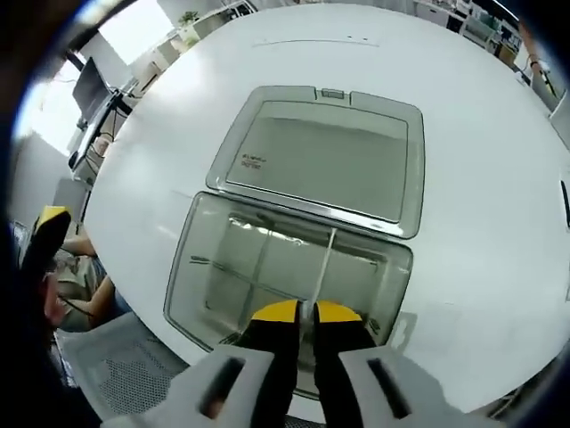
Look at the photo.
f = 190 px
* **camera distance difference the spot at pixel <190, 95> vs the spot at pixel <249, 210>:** 13.3 centimeters
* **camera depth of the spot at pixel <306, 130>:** 15.0 centimeters
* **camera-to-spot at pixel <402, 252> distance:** 10.0 centimeters
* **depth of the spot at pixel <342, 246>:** 14.7 centimeters
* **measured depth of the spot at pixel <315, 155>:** 14.3 centimeters
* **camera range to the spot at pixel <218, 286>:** 15.8 centimeters
